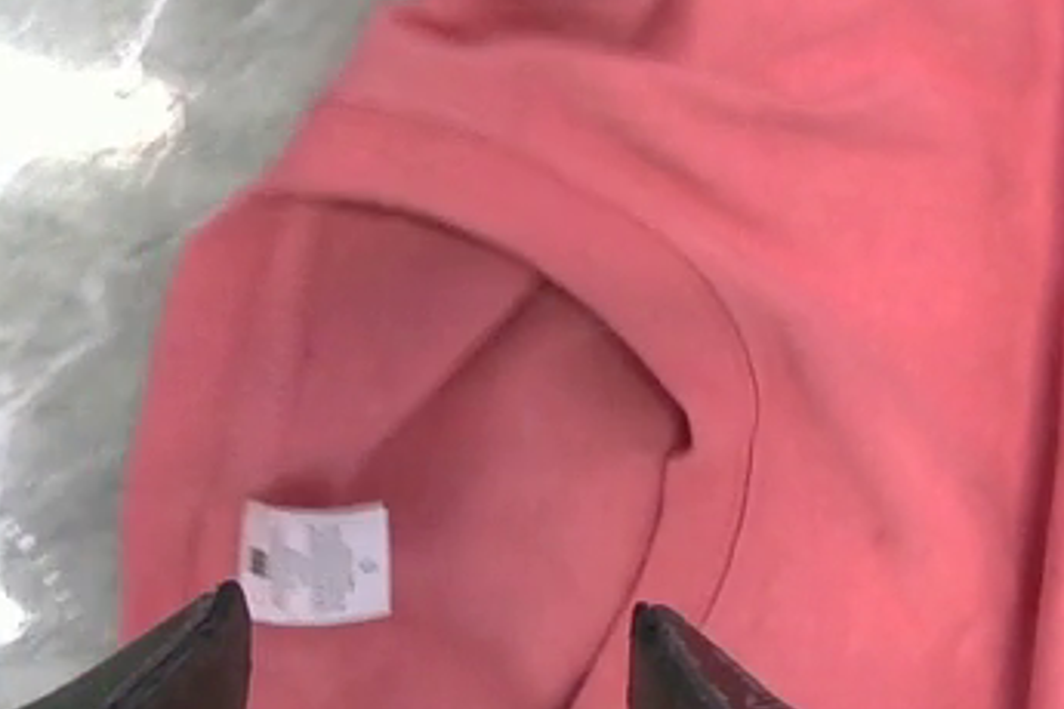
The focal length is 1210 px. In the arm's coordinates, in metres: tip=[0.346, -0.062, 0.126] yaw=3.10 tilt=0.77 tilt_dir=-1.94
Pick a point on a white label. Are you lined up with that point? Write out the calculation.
White label: pixel (313, 565)
Going straight down, the gripper lands at: (306, 489)
Gap right in the image ~ 0.001 m
Gap up in the image ~ -0.015 m
Image right, in the arm's axes = (cos(yaw), sin(yaw)) = (cos(3.10), sin(3.10)) = (-0.999, 0.042)
Image up, in the arm's axes = (-sin(yaw), cos(yaw)) = (-0.042, -0.999)
Move = gap right * image right + gap up * image up = 0.001 * (-0.999, 0.042) + (-0.015) * (-0.042, -0.999) = (0.000, 0.015) m
Target = tip + move = (0.346, -0.062) + (0.000, 0.015) = (0.346, -0.047) m
Length of the move = sqrt(0.000**2 + 0.015**2) = 0.015 m
Lined up (within 0.02 m)? 0.015 < 0.02, so yes
